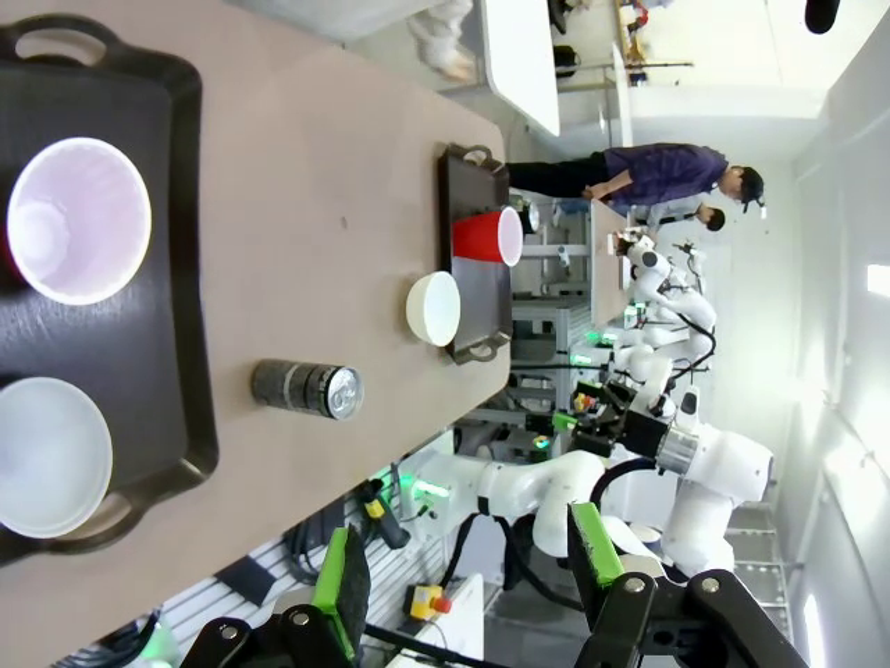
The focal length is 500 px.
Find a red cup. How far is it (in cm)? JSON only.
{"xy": [490, 237], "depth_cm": 94.0}
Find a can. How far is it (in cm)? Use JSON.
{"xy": [328, 390], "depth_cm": 49.9}
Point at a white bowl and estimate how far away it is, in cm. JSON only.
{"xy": [78, 215], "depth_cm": 30.4}
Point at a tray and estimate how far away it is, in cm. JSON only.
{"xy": [131, 348], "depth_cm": 40.3}
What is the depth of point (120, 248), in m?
0.306
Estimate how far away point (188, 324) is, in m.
0.450
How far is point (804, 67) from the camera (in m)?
3.500
